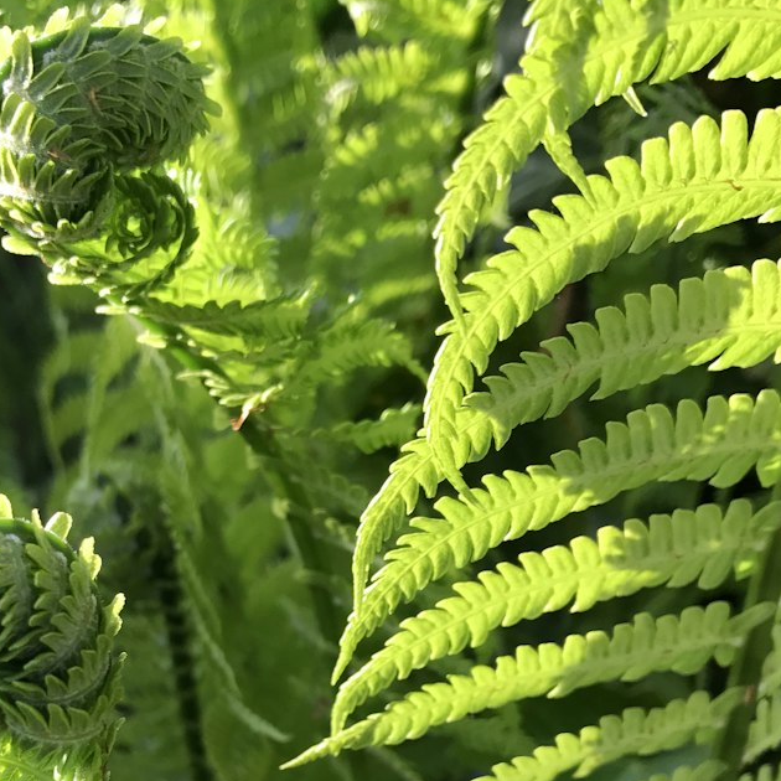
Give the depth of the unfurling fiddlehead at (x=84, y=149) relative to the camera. 35.9 centimetres
